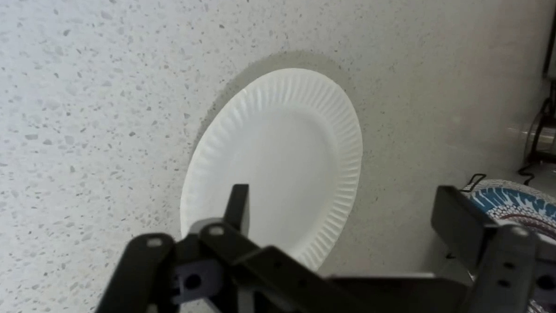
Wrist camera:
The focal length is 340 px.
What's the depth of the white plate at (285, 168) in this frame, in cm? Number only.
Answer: 32.5
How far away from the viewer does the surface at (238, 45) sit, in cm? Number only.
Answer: 25.9
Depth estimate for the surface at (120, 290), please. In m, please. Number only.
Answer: 0.086
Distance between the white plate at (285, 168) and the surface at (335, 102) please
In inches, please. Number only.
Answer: 3.2
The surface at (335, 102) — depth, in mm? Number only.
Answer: 335
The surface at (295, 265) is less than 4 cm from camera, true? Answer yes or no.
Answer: No.
